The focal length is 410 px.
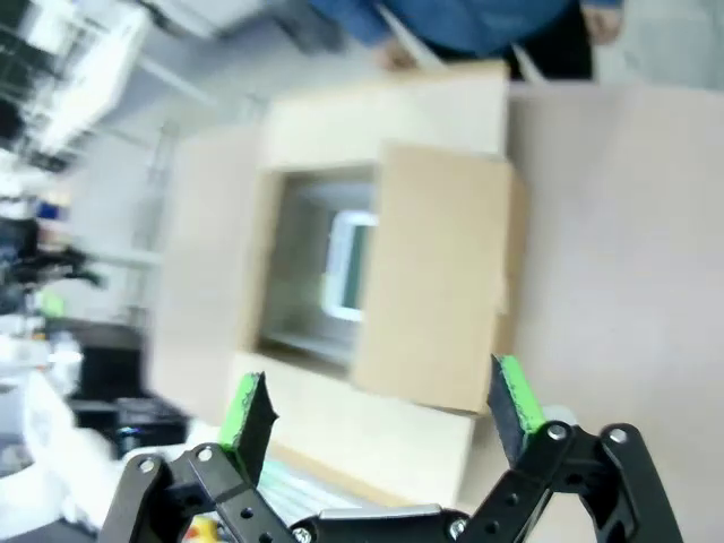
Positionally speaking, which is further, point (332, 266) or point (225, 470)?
point (332, 266)

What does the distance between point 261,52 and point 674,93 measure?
7.990 ft

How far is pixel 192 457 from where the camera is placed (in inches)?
3.81

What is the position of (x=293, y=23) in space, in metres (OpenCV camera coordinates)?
(-0.360, -1.332, 1.845)

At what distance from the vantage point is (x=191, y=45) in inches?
111.41

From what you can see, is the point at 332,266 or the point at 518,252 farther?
the point at 332,266

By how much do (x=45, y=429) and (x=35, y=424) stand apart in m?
0.239

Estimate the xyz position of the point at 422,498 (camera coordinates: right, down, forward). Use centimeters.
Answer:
(6.1, 22.3, 38.0)

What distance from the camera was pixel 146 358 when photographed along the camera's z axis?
66.83 inches

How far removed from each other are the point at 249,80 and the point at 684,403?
8.374 ft

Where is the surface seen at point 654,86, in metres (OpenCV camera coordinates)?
(0.362, -0.240, 0.383)

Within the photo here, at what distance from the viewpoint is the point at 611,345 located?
1.280 feet

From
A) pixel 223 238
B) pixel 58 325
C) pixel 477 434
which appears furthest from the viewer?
pixel 58 325

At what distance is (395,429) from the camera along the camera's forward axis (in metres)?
0.407

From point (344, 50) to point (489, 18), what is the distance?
1605 millimetres

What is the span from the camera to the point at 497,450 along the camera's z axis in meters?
0.441

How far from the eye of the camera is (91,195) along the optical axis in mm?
3293

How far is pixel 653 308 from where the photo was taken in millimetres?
369

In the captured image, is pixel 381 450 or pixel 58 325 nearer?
pixel 381 450

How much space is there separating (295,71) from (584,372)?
214.6 centimetres

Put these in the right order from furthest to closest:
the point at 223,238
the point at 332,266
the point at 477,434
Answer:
the point at 223,238 > the point at 332,266 > the point at 477,434

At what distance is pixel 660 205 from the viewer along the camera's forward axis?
0.375 metres

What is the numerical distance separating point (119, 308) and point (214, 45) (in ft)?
6.627
